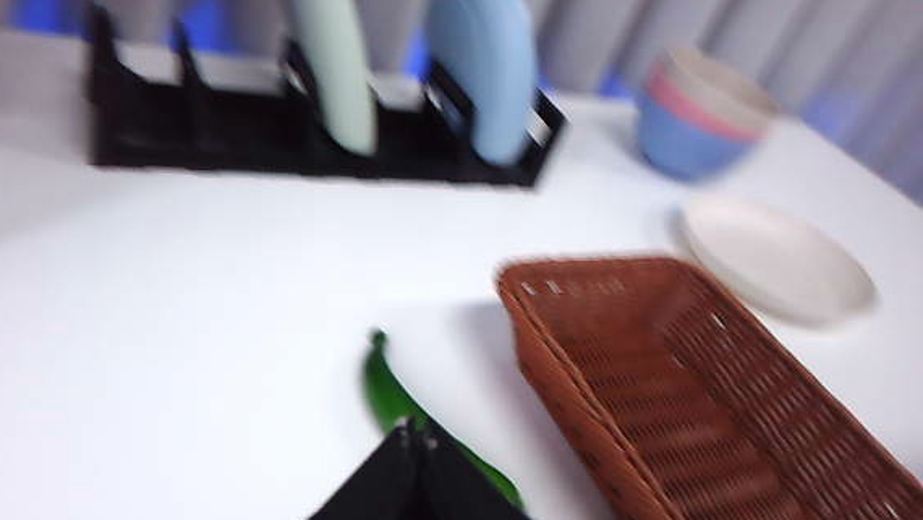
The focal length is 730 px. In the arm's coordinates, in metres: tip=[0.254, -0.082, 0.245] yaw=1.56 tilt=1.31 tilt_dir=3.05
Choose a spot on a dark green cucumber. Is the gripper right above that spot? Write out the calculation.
Dark green cucumber: pixel (397, 392)
Where the gripper would land: below the picture
Gap right in the picture ≈ 0.045 m
Gap up in the picture ≈ 0.220 m
Picture right, in the arm's axes = (cos(yaw), sin(yaw)) = (cos(1.56), sin(1.56)) = (0.011, 1.000)
Picture up, in the arm's axes = (-sin(yaw), cos(yaw)) = (-1.000, 0.011)
Move = gap right * picture right + gap up * picture up = 0.045 * (0.011, 1.000) + 0.220 * (-1.000, 0.011) = (-0.220, 0.047) m
Target = tip + move = (0.254, -0.082) + (-0.220, 0.047) = (0.034, -0.035) m
Length of the move = sqrt((-0.220)^2 + 0.047^2) = 0.225 m
Lined up (within 0.02 m)? 0.225 >= 0.02, so no
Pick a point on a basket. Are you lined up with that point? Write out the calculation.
Basket: pixel (713, 423)
Where the gripper would land: below the picture
Gap right in the picture ≈ 0.266 m
Gap up in the picture ≈ 0.261 m
Picture right, in the arm's axes = (cos(yaw), sin(yaw)) = (cos(1.56), sin(1.56)) = (0.011, 1.000)
Picture up, in the arm's axes = (-sin(yaw), cos(yaw)) = (-1.000, 0.011)
Move = gap right * picture right + gap up * picture up = 0.266 * (0.011, 1.000) + 0.261 * (-1.000, 0.011) = (-0.258, 0.269) m
Target = tip + move = (0.254, -0.082) + (-0.258, 0.269) = (-0.004, 0.187) m
Length of the move = sqrt((-0.258)^2 + 0.269^2) = 0.373 m
Lined up (within 0.02 m)? 0.373 >= 0.02, so no
